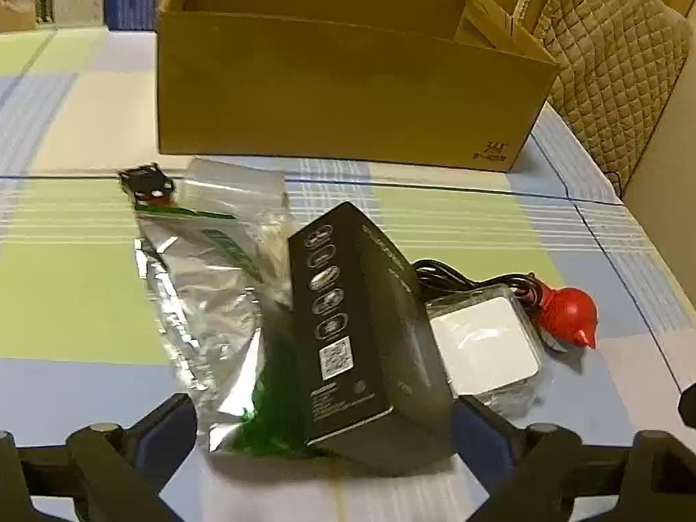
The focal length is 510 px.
Input: The tall black box located at (375, 387) — real length, in cm? Roughly is fine. Answer in JSON.
Output: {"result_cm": 14}
Input: Give me the range from the camera to the tall black box located at (375, 387). Report lengths in cm. Roughly is fine. Answer in JSON.
Output: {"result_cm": 20}
Input: How far into the scene is the cardboard box located at (284, 52), counting from the camera, in cm? Roughly is fine. Answer in JSON.
Output: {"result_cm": 34}
